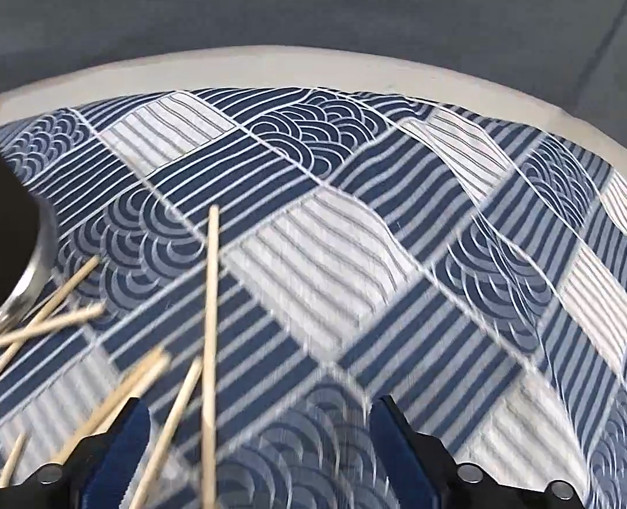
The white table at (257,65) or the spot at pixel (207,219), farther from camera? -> The white table at (257,65).
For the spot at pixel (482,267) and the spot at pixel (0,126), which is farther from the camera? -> The spot at pixel (0,126).
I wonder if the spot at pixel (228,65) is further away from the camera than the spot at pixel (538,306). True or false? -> True.
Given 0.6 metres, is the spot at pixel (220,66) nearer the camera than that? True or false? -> True.
